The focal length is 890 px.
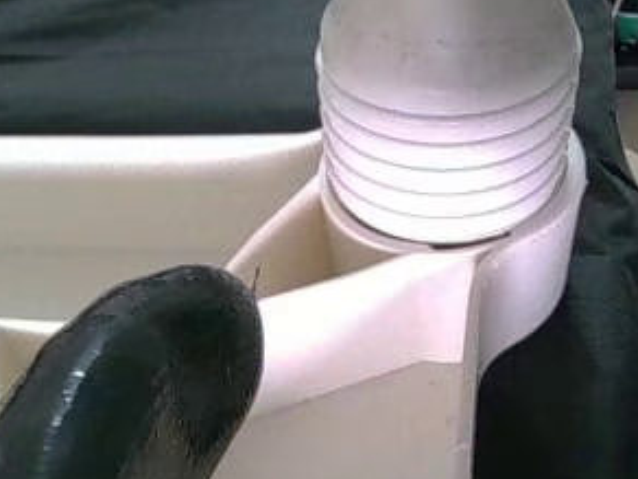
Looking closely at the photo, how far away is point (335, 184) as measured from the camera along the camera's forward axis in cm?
21.8

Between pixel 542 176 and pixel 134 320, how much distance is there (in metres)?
0.15

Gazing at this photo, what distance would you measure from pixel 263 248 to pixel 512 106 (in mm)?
72

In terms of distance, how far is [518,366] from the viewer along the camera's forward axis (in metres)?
0.22

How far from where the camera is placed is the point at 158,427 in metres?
0.07

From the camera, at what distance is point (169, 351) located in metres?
0.08

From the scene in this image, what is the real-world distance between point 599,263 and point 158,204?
0.405ft

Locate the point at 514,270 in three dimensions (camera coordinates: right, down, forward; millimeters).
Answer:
(47, 7, 210)

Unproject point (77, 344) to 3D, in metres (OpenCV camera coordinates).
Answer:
(-0.020, 0.009, 0.075)

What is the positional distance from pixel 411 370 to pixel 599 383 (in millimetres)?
49

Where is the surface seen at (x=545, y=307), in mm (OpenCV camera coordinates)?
(59, 17, 226)

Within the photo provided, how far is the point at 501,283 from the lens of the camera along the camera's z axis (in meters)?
0.21

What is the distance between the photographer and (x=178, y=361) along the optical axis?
3.15 inches

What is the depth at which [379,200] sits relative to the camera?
20.7 cm

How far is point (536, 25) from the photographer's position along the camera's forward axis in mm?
190

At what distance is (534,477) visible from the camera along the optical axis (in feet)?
0.64
